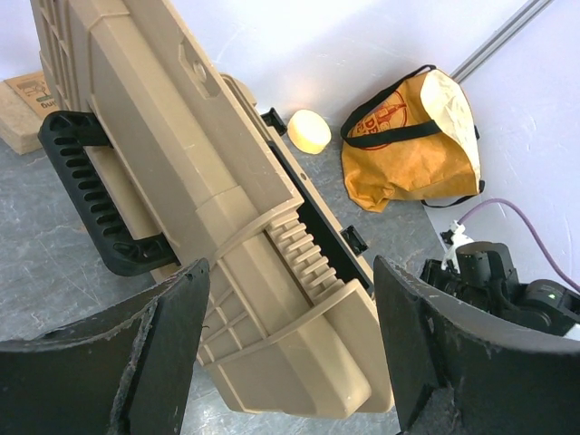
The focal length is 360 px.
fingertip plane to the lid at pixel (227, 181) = 7 cm.
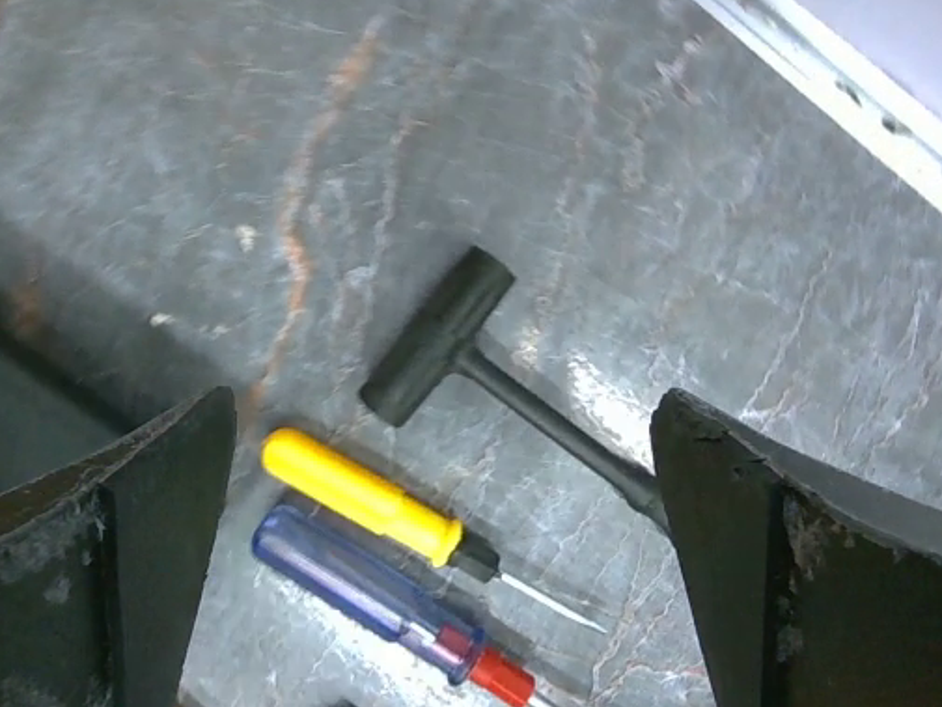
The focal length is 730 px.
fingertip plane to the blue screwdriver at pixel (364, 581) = 2 cm.
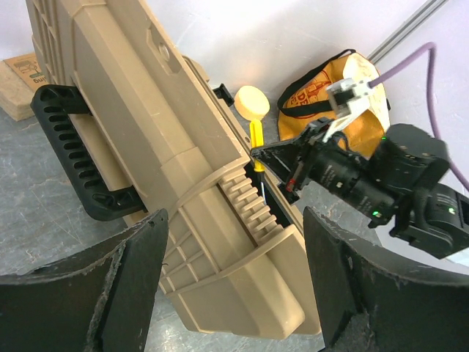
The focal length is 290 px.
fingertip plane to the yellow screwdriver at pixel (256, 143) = 25 cm.
